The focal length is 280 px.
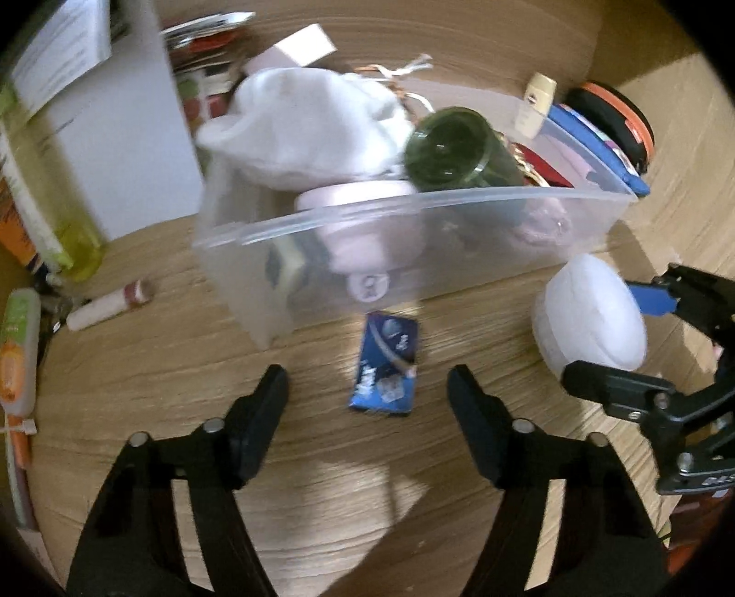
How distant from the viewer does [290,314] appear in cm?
12.1

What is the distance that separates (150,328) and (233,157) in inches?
4.52

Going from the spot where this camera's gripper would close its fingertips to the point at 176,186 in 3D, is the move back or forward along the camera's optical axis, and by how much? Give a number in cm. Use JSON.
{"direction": "forward", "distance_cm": 3.2}

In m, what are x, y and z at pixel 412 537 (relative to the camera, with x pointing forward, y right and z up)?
(0.088, 0.019, -0.103)

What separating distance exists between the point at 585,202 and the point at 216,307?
0.695 ft

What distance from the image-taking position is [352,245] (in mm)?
93

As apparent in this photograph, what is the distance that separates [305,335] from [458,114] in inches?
4.85

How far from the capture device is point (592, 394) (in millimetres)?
80

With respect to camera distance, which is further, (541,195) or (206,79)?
(206,79)

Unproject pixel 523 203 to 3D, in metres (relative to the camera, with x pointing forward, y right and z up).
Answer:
(0.099, 0.064, 0.039)

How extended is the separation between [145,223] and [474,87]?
1.320 feet

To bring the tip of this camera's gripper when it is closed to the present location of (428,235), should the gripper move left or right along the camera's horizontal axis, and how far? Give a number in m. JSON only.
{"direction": "right", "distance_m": 0.023}

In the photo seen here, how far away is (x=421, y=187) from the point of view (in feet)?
0.338

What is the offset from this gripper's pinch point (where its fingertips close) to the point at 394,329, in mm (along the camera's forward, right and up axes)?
(6, 13, 20)

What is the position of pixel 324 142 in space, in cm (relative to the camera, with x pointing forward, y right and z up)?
(10.0, -1.8, 6.2)

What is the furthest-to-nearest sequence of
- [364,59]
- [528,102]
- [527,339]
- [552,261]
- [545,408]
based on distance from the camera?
[528,102], [364,59], [552,261], [527,339], [545,408]

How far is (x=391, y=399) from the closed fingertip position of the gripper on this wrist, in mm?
20

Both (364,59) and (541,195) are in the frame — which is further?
(364,59)

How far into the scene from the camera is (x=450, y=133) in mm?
92

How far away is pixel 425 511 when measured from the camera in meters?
0.095

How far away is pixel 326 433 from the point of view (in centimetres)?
11.4

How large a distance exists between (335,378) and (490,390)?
0.252 feet

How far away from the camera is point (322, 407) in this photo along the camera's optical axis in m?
0.120

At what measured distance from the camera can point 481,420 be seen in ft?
0.246

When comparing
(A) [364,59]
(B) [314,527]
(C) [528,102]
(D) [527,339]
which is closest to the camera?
(B) [314,527]

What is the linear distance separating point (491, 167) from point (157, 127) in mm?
195
